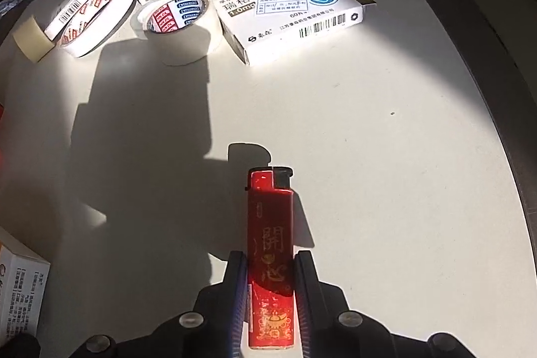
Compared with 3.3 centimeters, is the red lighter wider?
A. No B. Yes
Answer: A
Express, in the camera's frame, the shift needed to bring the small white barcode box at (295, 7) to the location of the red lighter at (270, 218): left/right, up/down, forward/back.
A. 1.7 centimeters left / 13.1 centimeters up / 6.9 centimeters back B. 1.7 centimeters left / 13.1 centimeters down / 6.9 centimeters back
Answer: B
